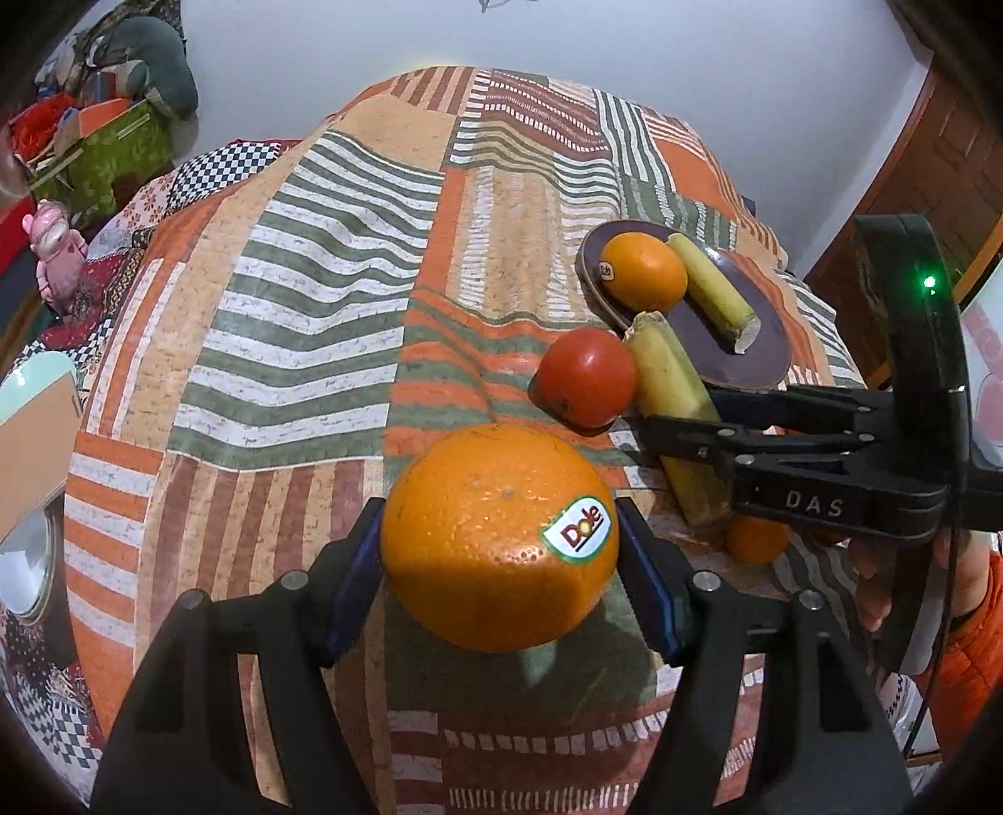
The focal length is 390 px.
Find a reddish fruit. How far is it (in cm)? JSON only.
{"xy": [583, 383], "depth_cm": 17.4}
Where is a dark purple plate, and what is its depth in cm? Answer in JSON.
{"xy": [757, 369], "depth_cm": 24.4}
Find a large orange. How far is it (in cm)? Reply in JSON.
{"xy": [499, 541], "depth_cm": 7.8}
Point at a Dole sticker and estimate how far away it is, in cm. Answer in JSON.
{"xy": [580, 530], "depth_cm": 8.3}
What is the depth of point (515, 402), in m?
0.192
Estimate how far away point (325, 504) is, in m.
0.133
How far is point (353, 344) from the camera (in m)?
0.186
